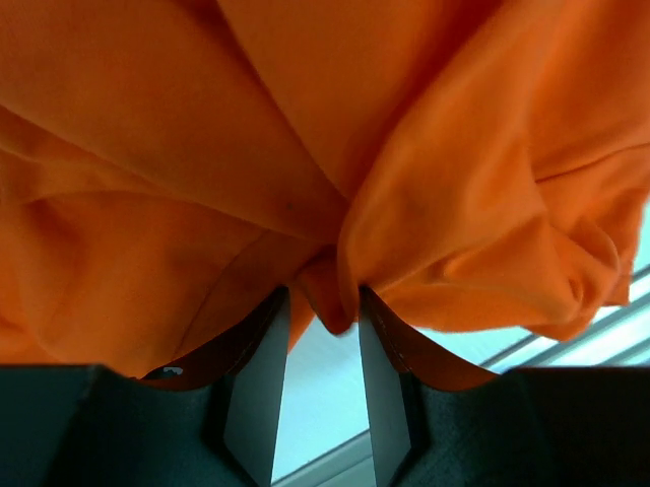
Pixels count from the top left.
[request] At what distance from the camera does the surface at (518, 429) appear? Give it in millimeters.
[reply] ~36 millimeters
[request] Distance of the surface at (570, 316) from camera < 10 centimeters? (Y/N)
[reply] N
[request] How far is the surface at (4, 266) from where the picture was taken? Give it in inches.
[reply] ~5.1 inches
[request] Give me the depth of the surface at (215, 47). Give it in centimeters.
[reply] ~9.6 centimeters
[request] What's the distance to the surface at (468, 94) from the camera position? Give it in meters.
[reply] ~0.104 meters
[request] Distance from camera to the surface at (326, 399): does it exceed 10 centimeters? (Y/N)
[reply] Y
